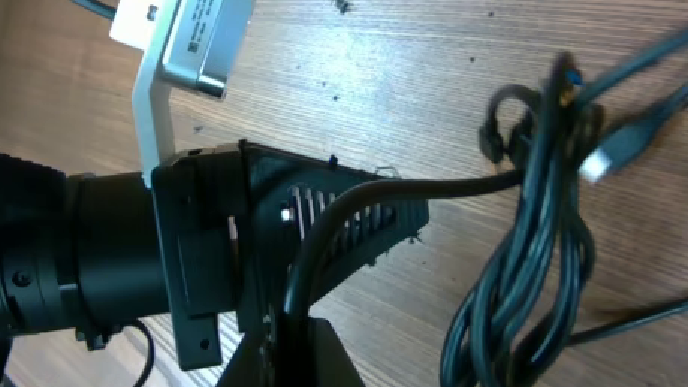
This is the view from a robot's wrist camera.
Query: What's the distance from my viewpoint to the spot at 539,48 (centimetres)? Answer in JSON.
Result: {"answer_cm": 30.0}
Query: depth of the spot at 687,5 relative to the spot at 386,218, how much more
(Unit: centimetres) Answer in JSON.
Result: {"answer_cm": 7.1}
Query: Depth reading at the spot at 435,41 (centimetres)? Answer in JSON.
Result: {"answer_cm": 33.3}
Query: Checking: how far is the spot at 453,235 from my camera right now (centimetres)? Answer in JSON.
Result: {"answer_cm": 32.3}
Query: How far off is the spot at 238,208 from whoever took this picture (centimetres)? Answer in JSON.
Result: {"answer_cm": 15.1}
